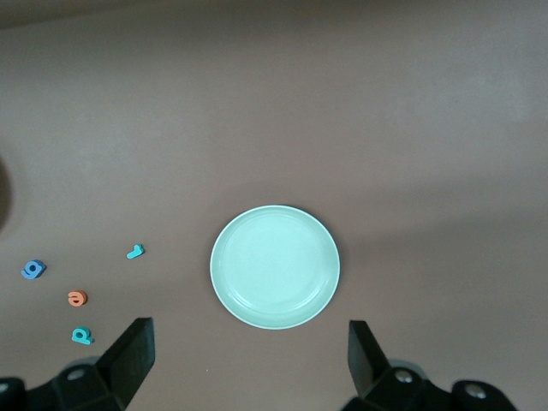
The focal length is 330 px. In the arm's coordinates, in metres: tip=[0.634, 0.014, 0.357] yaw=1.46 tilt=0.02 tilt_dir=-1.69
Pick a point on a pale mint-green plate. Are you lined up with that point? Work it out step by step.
Pale mint-green plate: at (275, 265)
Spot straight below the gripper: (272, 219)
Offset right in the picture ≈ 0.003 m
Offset up in the picture ≈ -0.076 m
Picture right, in the arm's axes = (cos(yaw), sin(yaw)) = (cos(1.46), sin(1.46)) = (0.111, 0.994)
Picture up, in the arm's axes = (-sin(yaw), cos(yaw)) = (-0.994, 0.111)
Move = offset right · picture right + offset up · picture up = 0.003 · (0.111, 0.994) + (-0.076) · (-0.994, 0.111) = (0.076, -0.005) m
New position = tip + move = (0.634, 0.014) + (0.076, -0.005) = (0.710, 0.009) m
Distance to move = √(0.076² + (-0.005)²) = 0.076 m
Lined up (within 0.02 m)? 0.076 ≥ 0.02, so no
